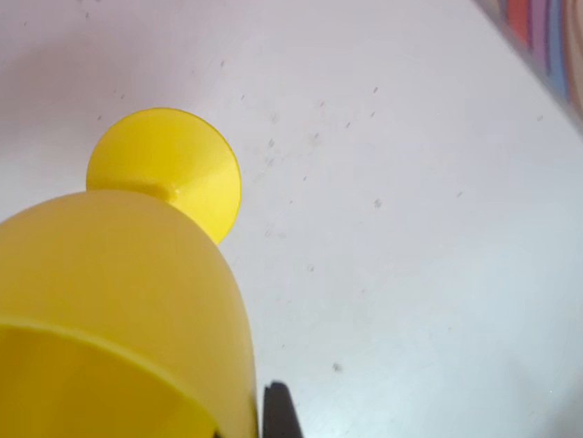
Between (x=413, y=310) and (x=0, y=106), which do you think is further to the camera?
(x=413, y=310)

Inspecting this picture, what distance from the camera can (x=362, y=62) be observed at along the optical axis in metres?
0.414

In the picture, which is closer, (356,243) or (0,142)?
(0,142)

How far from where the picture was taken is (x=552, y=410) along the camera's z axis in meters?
0.421

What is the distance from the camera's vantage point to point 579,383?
432 mm

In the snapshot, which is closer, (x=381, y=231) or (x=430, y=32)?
(x=381, y=231)

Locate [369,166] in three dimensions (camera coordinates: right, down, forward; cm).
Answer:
(6.4, -4.4, 40.3)

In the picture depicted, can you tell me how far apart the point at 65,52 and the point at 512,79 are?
15.94 inches

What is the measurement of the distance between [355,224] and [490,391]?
0.161 meters

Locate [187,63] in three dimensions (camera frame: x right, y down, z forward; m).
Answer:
(-0.087, -0.121, 0.368)

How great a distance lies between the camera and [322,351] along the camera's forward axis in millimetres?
372

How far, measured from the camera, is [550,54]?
1.681 ft

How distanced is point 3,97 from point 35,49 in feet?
0.142

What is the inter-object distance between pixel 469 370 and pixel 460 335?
0.083 feet

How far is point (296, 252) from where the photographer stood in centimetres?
37.6

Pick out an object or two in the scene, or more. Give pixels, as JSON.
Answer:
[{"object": "yellow wine glass", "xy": [37, 378]}]

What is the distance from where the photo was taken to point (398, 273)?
1.305 ft

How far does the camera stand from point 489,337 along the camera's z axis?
0.414m
